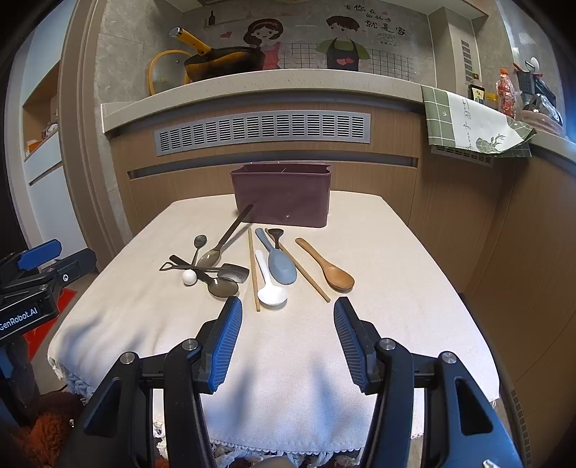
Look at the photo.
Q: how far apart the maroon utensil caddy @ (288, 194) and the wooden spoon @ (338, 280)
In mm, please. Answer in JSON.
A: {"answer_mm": 184}
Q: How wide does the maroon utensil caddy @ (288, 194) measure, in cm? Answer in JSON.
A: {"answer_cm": 17.6}
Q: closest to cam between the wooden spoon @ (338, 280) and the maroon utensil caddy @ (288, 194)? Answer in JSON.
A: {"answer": "wooden spoon"}
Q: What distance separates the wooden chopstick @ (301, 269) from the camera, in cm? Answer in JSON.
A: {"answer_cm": 30.1}
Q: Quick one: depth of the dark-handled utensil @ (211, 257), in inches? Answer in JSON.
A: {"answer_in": 12.7}
